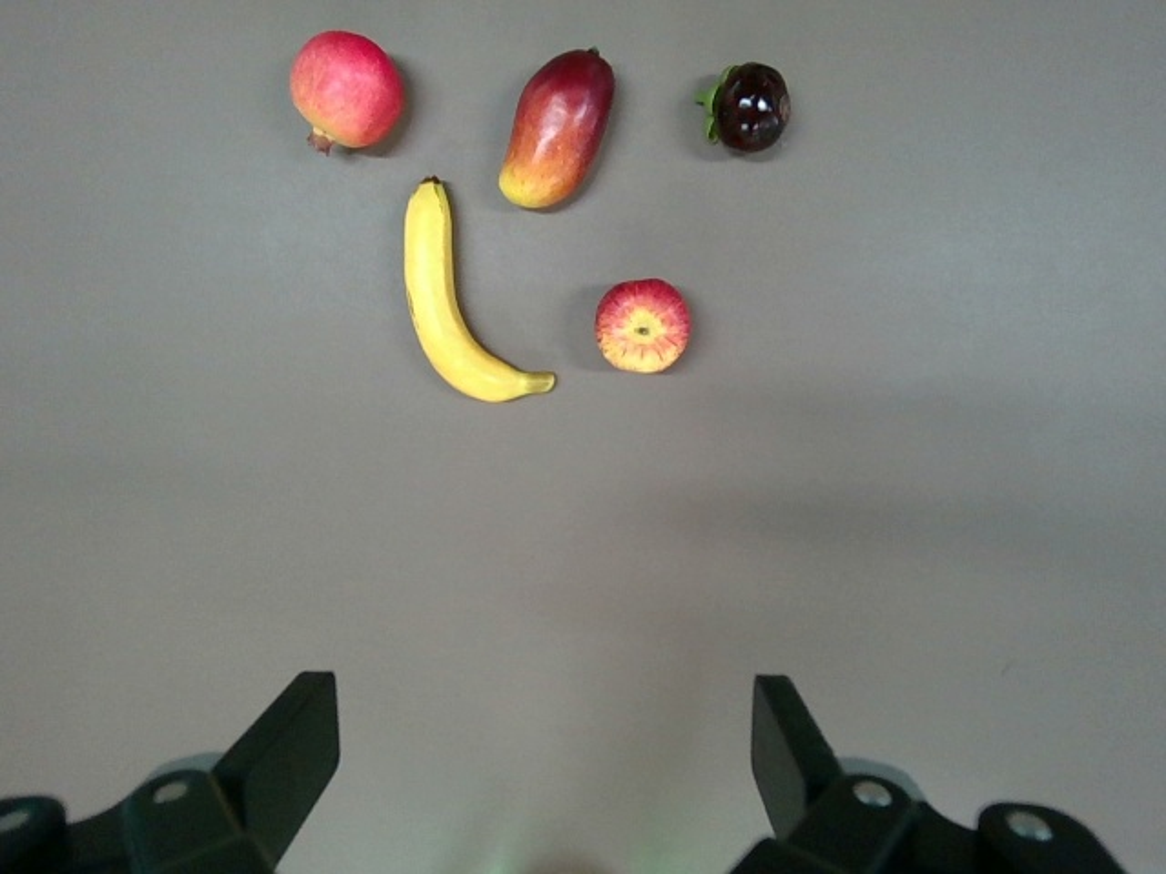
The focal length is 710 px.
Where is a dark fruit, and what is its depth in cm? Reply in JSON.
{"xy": [747, 108], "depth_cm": 51.1}
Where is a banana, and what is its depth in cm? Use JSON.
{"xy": [480, 374], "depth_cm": 57.5}
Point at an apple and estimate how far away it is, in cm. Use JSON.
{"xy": [642, 314], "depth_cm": 53.4}
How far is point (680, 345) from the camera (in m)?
0.54
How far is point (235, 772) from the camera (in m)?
0.11
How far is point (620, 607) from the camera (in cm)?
64.7
